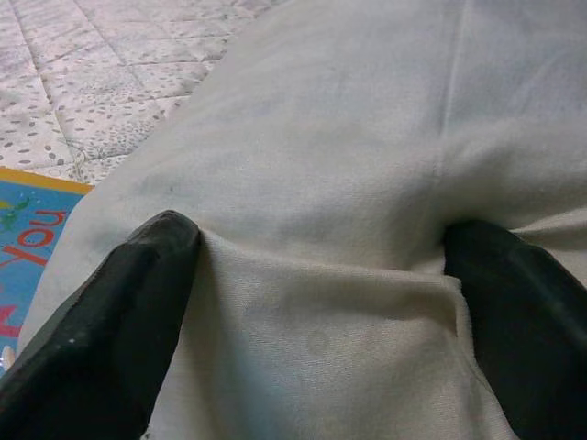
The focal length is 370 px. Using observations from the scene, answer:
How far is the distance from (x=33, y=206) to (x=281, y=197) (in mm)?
268

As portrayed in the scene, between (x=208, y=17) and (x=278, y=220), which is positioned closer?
(x=278, y=220)

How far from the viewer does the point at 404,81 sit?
4.50 inches

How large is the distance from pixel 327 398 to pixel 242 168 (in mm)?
65

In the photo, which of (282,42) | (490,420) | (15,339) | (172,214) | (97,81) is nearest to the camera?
(490,420)

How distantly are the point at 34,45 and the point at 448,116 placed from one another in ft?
1.972

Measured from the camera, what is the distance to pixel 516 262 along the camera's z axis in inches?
2.87

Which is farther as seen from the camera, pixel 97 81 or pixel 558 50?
pixel 97 81

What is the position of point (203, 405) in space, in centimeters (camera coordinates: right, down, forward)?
(-2.2, 4.7, 9.4)

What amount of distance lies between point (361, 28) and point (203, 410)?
139 millimetres

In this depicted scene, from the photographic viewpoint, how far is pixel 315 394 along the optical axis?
0.269ft

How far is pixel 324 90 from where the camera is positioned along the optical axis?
0.123 metres

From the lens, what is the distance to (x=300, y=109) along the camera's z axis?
0.121 metres

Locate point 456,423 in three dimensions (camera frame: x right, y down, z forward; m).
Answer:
(0.034, 0.043, 0.079)

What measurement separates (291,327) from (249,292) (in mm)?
12

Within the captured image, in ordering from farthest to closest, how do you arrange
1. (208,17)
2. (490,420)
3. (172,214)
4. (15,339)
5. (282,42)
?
(208,17) → (15,339) → (282,42) → (172,214) → (490,420)

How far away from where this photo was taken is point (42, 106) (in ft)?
1.287

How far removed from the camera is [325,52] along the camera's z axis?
140mm

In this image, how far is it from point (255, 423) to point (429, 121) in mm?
87

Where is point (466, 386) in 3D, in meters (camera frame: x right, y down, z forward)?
(0.038, 0.037, 0.082)

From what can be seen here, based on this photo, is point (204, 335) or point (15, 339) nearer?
point (204, 335)

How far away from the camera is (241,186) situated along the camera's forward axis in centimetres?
10.5

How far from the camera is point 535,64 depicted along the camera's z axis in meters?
0.109
